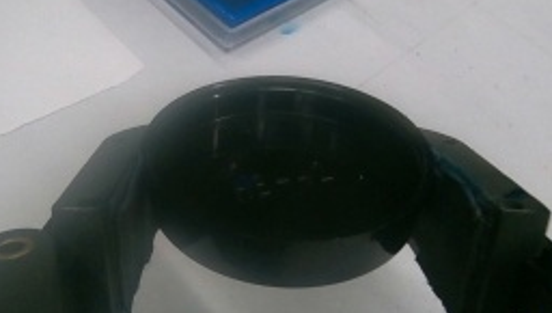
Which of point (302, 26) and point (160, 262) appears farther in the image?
point (302, 26)

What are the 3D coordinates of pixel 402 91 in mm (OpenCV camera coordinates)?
(59, -31, 225)

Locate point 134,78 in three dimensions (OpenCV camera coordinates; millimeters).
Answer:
(-59, -32, 192)

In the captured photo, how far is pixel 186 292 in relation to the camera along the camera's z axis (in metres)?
0.15

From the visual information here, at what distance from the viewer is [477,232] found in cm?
7.6

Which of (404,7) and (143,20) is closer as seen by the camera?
(143,20)

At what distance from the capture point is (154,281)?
0.15 metres

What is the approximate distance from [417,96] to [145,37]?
5.07 inches

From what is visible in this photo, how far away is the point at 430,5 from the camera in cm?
27.3

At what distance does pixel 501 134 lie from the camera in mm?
224

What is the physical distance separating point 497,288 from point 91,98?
0.16 metres

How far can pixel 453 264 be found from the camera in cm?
8.3

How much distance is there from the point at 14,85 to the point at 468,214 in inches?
6.66

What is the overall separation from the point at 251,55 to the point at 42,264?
0.17 metres

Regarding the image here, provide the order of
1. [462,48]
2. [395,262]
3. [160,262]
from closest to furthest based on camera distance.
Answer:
1. [160,262]
2. [395,262]
3. [462,48]

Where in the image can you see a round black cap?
[285, 186]

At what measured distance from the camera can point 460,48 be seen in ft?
0.84

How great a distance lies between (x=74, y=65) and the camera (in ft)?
0.62
